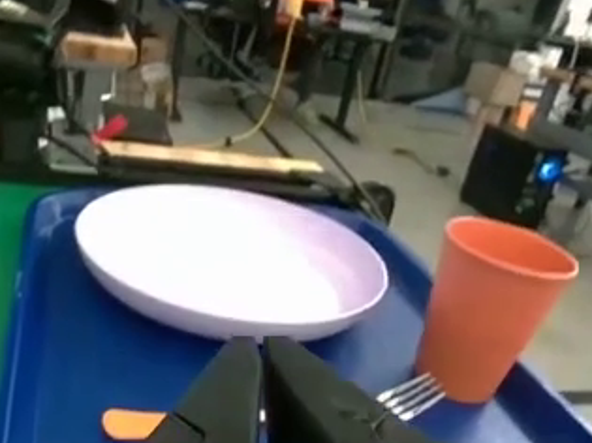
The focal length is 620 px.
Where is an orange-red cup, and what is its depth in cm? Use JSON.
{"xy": [504, 271], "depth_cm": 35.8}
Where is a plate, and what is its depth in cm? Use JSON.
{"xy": [228, 261], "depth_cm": 53.1}
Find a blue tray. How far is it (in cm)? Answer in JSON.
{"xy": [94, 361], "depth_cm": 37.9}
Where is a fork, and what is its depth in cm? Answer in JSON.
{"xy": [128, 425], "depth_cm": 33.2}
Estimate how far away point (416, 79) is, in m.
4.750
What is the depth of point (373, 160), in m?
3.654
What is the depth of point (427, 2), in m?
4.501
